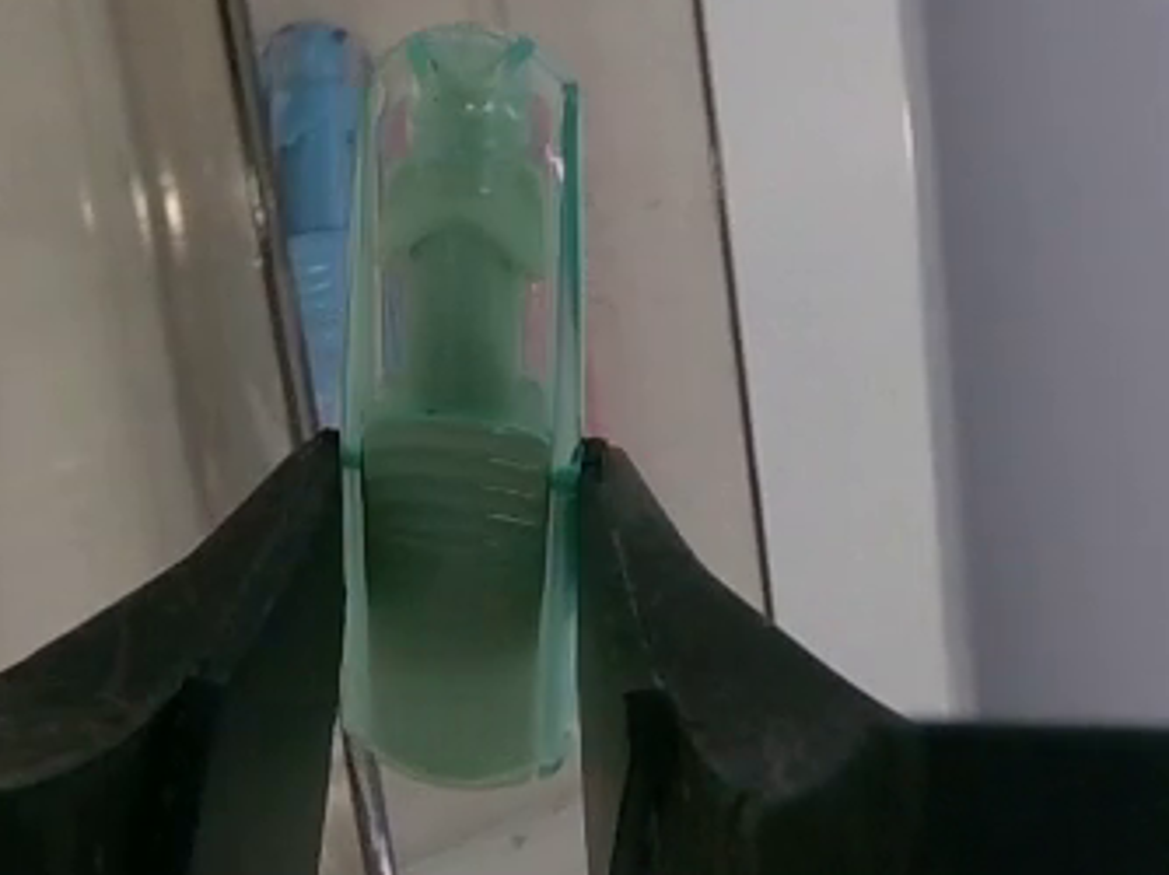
**Give me the width of the translucent green clip at <463, 362>, please. Use metres.**
0.025 meters

